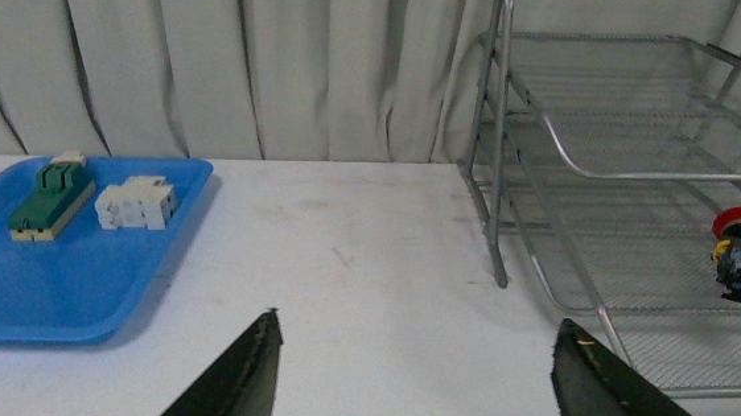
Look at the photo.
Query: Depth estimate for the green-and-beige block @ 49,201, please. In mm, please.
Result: 596 mm.
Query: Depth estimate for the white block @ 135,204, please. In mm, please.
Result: 581 mm.
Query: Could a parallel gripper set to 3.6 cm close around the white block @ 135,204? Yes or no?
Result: No.
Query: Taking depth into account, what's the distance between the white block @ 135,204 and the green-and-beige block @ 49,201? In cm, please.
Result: 11 cm.
